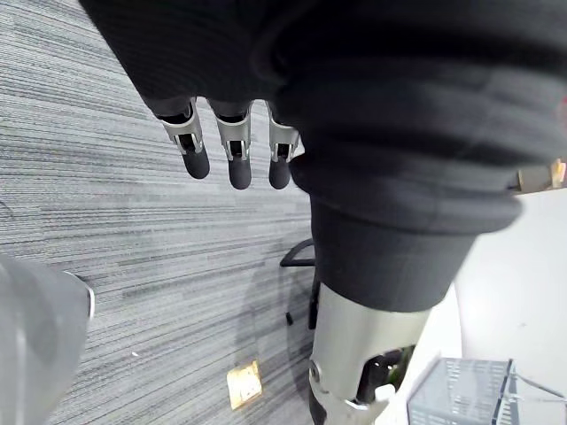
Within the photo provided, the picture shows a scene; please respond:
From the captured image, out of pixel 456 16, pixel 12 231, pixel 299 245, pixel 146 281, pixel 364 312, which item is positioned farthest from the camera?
pixel 299 245

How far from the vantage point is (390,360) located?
83 millimetres

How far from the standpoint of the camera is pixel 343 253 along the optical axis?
0.064 metres

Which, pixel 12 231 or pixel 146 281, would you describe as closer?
pixel 12 231

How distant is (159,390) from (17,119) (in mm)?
587

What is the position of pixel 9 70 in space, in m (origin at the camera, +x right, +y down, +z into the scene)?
(-0.487, -0.263, 0.450)

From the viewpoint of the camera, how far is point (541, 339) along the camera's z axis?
0.950 meters

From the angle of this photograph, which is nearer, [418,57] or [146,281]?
[418,57]

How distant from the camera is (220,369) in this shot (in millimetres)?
684

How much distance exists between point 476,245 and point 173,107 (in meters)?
1.263

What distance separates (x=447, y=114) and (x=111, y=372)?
67.9cm

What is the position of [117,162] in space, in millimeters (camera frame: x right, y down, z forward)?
(-362, -124, 558)

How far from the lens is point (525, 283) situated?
974mm

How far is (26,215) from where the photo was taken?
454mm

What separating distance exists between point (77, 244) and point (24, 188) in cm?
12.5

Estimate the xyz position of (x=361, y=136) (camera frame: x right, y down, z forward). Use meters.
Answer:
(0.013, -0.016, 0.051)

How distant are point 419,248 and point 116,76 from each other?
2.365 ft

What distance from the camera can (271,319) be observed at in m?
0.817

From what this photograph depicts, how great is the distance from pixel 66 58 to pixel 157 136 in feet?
0.662

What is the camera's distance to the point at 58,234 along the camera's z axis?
48.2 cm

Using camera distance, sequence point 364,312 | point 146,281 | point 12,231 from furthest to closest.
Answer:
1. point 146,281
2. point 12,231
3. point 364,312

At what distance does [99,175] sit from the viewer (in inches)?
21.05
